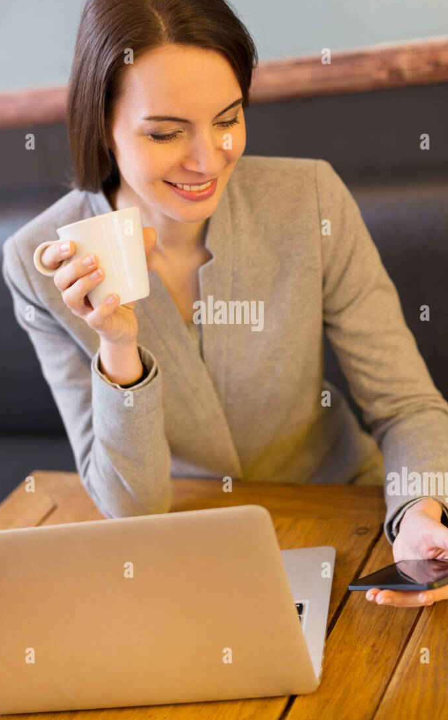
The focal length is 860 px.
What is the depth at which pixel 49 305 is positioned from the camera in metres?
1.31

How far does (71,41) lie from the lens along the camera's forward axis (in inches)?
78.7

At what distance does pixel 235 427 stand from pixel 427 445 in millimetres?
359

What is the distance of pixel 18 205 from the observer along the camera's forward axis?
1.97 meters

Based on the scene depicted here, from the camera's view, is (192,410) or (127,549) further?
(192,410)

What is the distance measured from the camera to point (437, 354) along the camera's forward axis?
179 cm

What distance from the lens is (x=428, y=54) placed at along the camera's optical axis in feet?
5.75

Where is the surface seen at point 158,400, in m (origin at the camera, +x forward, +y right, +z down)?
(1.18, -0.09, 0.05)

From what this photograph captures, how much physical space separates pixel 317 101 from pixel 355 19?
0.19m

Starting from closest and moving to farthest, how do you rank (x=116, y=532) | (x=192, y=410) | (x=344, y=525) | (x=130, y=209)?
(x=116, y=532) → (x=130, y=209) → (x=344, y=525) → (x=192, y=410)

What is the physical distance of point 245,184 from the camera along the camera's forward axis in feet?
4.48

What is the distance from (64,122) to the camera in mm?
2035

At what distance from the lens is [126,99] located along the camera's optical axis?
113 cm

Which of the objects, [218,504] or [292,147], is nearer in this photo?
[218,504]

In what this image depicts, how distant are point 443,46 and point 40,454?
1.29m

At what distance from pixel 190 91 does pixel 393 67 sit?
0.85m

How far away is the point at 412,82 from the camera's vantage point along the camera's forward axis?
70.0 inches

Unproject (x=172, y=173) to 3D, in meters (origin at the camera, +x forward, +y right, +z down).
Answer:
(1.13, -0.07, -0.25)

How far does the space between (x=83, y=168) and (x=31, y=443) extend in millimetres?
1021

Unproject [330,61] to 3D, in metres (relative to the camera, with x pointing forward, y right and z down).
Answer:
(1.82, 0.23, -0.64)

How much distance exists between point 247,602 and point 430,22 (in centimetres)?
142

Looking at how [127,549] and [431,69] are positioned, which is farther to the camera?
[431,69]

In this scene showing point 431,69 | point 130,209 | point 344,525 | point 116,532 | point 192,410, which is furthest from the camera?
point 431,69
